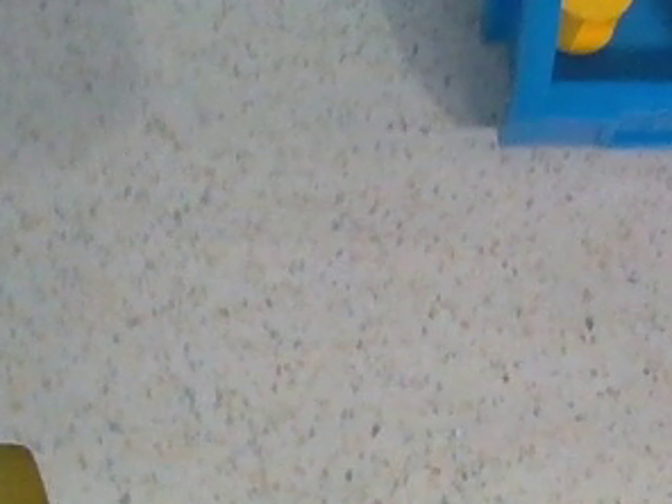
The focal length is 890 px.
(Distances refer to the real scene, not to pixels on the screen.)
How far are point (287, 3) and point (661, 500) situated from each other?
25.8 cm

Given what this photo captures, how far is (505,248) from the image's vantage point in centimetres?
36.0

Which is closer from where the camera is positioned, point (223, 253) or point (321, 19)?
point (223, 253)

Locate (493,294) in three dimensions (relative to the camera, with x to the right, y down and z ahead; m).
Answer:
(0.064, 0.017, 0.355)

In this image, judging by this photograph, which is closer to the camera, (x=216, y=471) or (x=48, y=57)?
(x=216, y=471)

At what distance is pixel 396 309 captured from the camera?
354 millimetres

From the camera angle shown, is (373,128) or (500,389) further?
(373,128)

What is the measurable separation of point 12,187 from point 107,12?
0.276 ft

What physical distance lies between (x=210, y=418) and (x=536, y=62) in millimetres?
178

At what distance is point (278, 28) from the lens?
38.6cm

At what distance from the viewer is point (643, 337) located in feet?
1.149

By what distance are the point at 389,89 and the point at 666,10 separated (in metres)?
0.136

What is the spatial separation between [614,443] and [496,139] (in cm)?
13.3

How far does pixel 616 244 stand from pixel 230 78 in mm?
177

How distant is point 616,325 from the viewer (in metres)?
0.352

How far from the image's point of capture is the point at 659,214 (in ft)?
1.192

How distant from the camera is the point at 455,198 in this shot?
0.366 metres

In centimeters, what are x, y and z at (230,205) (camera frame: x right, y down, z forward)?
(-4.1, -1.9, 36.5)

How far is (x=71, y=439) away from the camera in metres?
0.343

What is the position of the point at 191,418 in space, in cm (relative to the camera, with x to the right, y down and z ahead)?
(-5.2, 6.1, 34.5)

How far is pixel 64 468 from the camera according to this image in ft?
1.117
